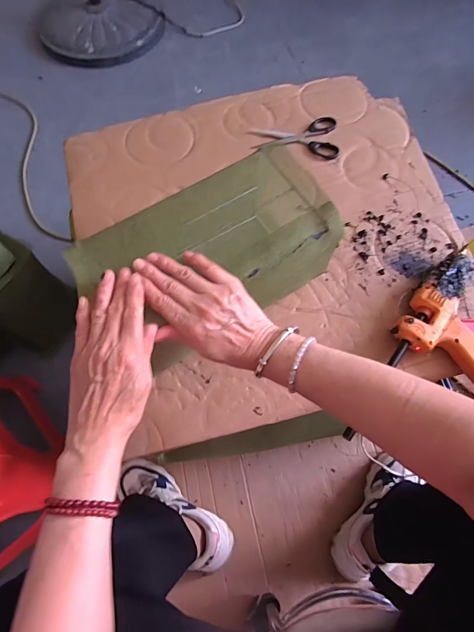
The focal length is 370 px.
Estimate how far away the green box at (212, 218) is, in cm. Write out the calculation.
Edge pixels: (79, 294), (313, 177)
Physical size across the view ≈ 32.8 cm
Size in pixels = √((313 − 79)² + (294 − 177)²) = 262 px
Depth = focal length × physical size ÷ size in pixels = 370 × 32.8 ÷ 262 = 46.3 cm
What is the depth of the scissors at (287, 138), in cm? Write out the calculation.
Edge pixels: (248, 132), (337, 124)
Physical size across the view ≈ 15.3 cm
Size in pixels = √((337 − 248)² + (132 − 124)²) = 89 px
Depth = focal length × physical size ÷ size in pixels = 370 × 15.3 ÷ 89 = 63.6 cm
